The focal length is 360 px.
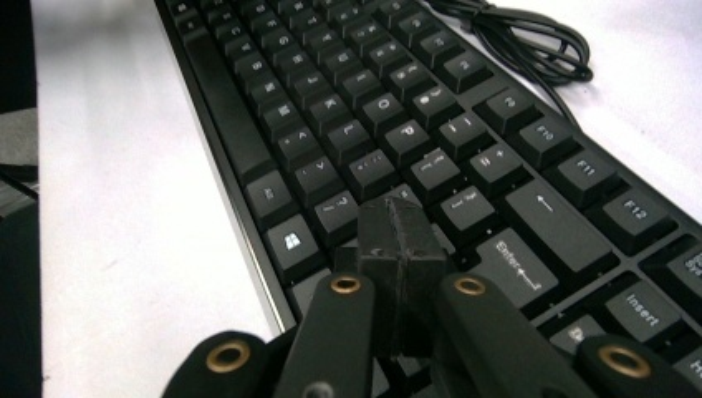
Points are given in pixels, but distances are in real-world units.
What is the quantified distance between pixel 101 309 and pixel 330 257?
10.0cm

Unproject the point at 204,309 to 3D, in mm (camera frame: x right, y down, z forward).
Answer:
(-56, 42, 138)

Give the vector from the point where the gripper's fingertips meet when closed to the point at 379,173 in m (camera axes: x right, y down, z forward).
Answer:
(0.002, -0.016, 0.023)

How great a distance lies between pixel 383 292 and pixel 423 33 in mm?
142

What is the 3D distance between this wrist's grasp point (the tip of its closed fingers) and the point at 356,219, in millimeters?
17

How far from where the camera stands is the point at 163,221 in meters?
0.164

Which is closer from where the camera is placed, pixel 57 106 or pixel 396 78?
pixel 396 78

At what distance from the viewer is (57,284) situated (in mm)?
156

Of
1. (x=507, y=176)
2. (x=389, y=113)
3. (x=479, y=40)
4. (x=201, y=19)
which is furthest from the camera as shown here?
(x=201, y=19)

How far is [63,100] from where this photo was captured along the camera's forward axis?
22.5cm

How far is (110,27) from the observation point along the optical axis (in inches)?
10.30

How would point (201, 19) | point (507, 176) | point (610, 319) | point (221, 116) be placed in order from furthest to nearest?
point (201, 19) > point (221, 116) > point (507, 176) > point (610, 319)

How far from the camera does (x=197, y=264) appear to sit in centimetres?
14.9

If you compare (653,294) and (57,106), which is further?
(57,106)

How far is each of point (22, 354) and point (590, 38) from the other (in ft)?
0.979

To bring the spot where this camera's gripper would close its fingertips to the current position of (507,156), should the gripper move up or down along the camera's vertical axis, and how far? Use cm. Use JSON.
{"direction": "up", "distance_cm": 2.2}

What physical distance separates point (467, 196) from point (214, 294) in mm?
103

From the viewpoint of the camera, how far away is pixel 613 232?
0.361 ft

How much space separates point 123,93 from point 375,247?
217 millimetres

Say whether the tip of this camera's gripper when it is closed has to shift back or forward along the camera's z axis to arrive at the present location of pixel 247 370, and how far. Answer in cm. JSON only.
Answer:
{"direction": "back", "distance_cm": 6.0}

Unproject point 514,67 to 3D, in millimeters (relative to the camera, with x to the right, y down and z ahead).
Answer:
(80, -65, 176)

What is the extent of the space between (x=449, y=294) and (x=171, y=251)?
5.16 inches

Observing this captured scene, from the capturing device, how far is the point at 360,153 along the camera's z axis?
145 mm

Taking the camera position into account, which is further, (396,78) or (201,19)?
(201,19)

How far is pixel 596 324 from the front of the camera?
0.098m

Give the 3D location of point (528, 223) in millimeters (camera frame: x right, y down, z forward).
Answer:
(57, 8, 114)

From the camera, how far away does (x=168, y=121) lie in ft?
0.652
